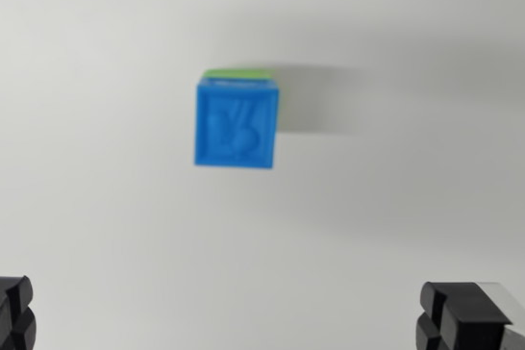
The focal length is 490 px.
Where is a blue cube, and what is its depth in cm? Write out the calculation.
Position in the image: (236, 100)
Edges: (197, 117), (276, 119)
Apparent size = √((276 − 197)² + (119 − 117)²) = 79 px
Physical size ≈ 5.2 cm
Distance from the camera = focal length × physical size ÷ apparent size = 490 × 5.2 ÷ 79 = 32.3 cm
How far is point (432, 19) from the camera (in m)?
0.403
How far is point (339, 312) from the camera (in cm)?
48.0
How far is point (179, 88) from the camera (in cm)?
42.1
